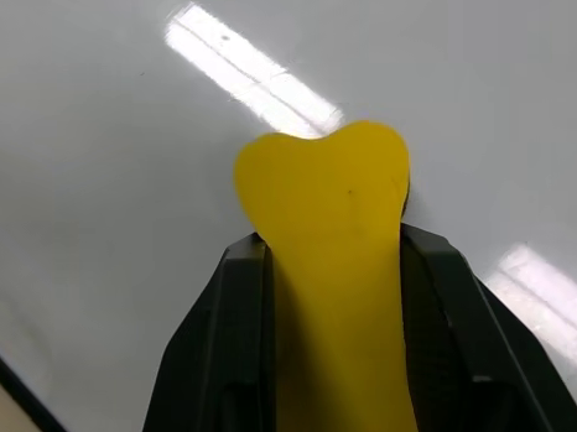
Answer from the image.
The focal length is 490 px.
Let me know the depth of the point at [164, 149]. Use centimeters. about 12.0 cm
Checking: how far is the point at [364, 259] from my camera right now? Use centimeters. about 8.8 cm
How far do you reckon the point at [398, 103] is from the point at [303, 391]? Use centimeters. about 6.8 cm
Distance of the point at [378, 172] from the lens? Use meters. about 0.090 m
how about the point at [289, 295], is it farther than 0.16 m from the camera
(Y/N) N
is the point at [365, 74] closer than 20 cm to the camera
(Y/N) Y
